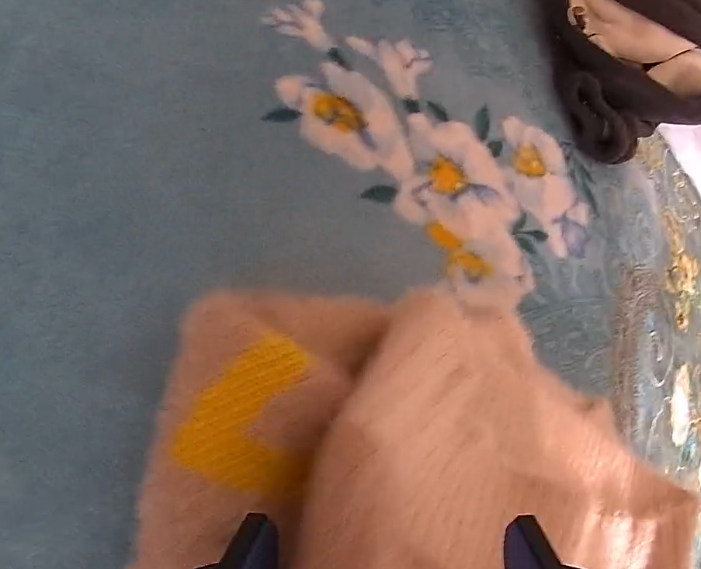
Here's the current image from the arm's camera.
A string stretched from the spot at pixel x=396, y=271 to the spot at pixel x=546, y=236 would measure 13 centimetres.
Seen from the camera, the spot at pixel x=272, y=97 lies at a depth of 18 centimetres.
When the spot at pixel x=310, y=253 and the spot at pixel x=546, y=236 are compared by distance to the camera, the closer is the spot at pixel x=310, y=253.
Checking the spot at pixel x=307, y=103 against the spot at pixel x=463, y=65, the one with less depth is the spot at pixel x=307, y=103.
Between the spot at pixel x=463, y=65 and the spot at pixel x=307, y=103, the distance is 11 centimetres.
From the camera's viewpoint, the closer of the spot at pixel x=133, y=477 and the spot at pixel x=396, y=271 is the spot at pixel x=133, y=477.
Measured in 3D, the distance from the spot at pixel x=272, y=97 to the spot at pixel x=310, y=253 is 7 centimetres.
